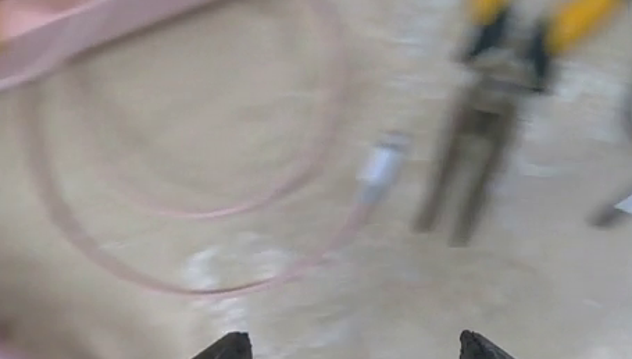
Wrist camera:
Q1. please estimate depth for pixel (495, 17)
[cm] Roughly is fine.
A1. 22 centimeters

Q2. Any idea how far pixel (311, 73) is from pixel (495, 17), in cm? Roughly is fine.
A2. 7 centimeters

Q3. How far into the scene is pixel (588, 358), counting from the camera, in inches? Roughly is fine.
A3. 9 inches

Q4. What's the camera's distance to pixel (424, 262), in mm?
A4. 236 millimeters

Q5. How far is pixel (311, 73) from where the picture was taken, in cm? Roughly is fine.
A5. 25 centimeters

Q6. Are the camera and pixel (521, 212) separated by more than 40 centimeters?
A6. no

